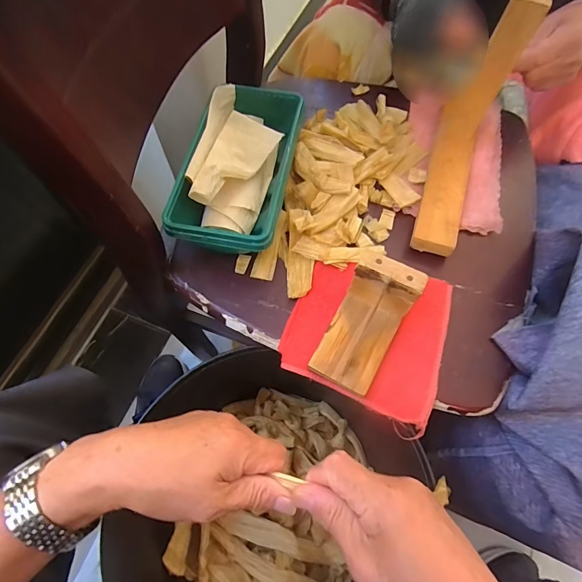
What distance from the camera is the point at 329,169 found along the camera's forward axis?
0.443m

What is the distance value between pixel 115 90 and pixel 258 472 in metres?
0.327

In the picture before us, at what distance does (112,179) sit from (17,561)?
26.8cm

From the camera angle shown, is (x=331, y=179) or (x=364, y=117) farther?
(x=364, y=117)

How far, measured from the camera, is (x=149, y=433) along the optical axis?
254mm

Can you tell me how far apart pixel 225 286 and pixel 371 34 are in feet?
1.459

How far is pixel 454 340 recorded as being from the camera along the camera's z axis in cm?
38.0

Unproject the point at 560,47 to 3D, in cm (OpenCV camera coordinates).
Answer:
(29.3, -26.5, 40.7)

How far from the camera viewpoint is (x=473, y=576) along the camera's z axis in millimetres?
214

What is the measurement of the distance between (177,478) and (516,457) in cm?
35.5

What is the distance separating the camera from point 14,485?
0.758 feet

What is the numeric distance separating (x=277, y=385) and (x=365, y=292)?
317mm

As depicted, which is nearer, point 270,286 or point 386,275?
point 386,275

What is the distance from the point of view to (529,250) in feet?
1.425

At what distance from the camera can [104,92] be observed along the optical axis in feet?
0.991

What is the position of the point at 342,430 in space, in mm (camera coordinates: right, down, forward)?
(77, 211, 566)

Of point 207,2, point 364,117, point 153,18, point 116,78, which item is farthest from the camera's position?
point 364,117

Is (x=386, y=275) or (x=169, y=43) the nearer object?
(x=386, y=275)

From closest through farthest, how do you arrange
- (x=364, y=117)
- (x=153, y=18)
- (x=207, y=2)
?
(x=153, y=18) → (x=207, y=2) → (x=364, y=117)

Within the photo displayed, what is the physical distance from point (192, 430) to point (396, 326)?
212 mm

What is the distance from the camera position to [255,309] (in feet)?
1.316

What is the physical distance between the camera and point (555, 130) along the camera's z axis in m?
0.562

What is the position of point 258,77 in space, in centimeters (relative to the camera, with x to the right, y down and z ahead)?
(-4.6, -30.6, 53.7)
